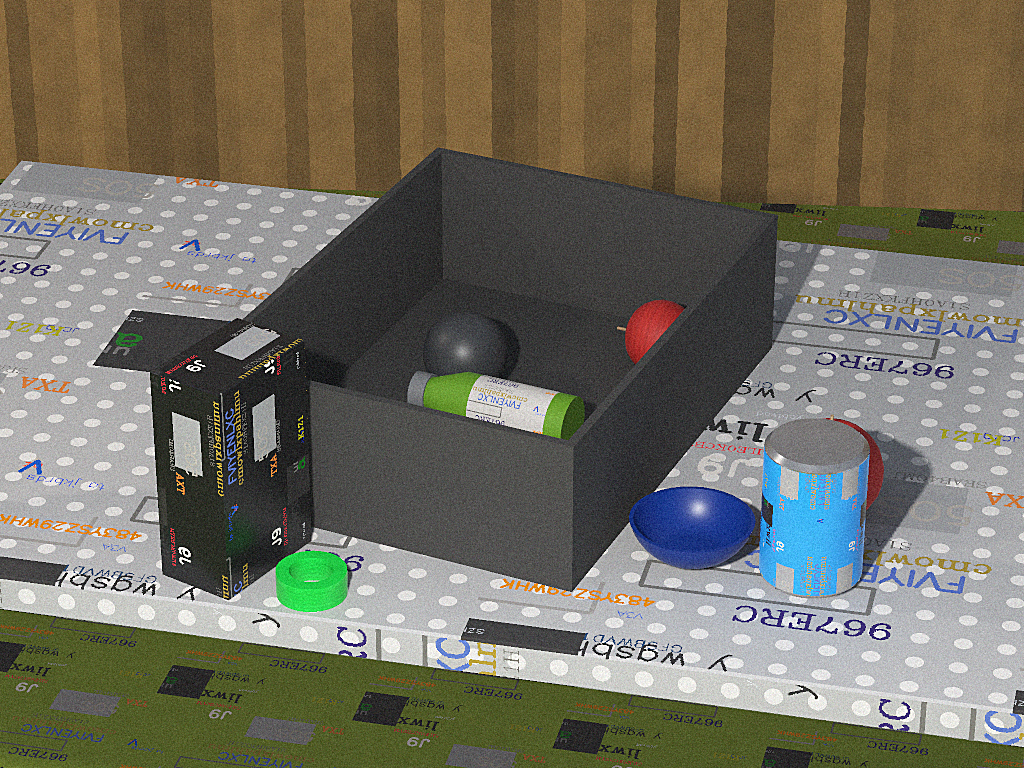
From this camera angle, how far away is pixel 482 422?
227.6cm

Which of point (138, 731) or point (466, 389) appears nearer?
point (466, 389)

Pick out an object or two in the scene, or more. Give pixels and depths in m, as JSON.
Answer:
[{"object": "bowl", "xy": [692, 526], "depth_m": 2.370}]

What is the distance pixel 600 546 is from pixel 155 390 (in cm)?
34.5

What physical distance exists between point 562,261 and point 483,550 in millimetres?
410

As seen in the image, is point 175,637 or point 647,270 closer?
point 647,270

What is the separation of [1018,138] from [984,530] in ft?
8.558

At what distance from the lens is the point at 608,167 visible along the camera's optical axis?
4980mm

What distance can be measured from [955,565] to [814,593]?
11.7 centimetres

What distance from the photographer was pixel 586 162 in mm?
4978

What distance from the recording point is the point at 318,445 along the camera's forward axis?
2.344 metres

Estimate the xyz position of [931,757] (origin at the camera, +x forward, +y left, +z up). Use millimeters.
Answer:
(3727, -484, -431)

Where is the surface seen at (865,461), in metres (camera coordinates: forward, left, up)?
(2.260, -0.247, -0.054)

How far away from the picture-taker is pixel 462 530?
7.619 ft

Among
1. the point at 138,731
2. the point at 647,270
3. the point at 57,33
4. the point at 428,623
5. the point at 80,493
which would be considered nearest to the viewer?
the point at 428,623

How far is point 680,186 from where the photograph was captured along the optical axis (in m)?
4.987

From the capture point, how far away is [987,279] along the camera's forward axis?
2726mm

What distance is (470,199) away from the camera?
105.25 inches
